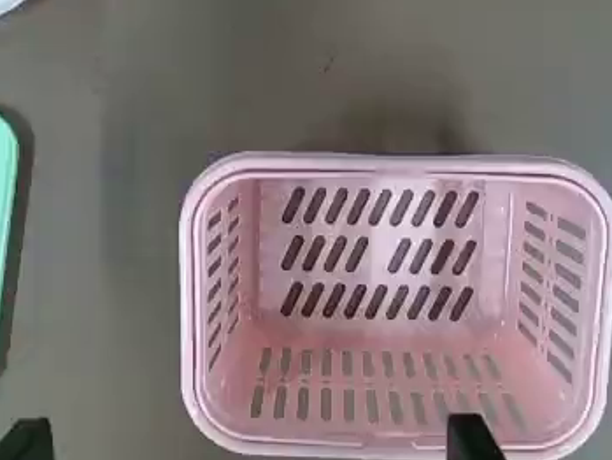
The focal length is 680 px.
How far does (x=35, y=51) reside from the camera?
0.56 meters

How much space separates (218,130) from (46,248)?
0.19m

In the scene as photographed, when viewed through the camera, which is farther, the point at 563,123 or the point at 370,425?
the point at 563,123

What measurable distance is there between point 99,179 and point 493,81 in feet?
1.12

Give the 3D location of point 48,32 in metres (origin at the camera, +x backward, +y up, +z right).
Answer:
(-0.554, 0.166, -0.216)

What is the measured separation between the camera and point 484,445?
126mm

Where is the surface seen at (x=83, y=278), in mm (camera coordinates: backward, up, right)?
(-599, -42, -196)

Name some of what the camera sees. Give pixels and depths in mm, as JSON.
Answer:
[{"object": "small pink basket", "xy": [214, 287], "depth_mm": 485}]

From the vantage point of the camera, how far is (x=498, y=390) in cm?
52.1

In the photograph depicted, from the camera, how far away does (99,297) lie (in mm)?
602

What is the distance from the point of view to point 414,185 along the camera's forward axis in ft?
1.87

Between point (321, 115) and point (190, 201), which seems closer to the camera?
point (190, 201)

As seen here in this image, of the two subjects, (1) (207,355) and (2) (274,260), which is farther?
(2) (274,260)

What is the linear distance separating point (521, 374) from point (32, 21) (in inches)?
19.16

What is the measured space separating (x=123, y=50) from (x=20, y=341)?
0.911 ft

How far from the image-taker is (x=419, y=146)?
22.17 inches

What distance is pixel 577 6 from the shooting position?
0.53 m

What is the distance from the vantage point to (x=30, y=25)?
0.55m
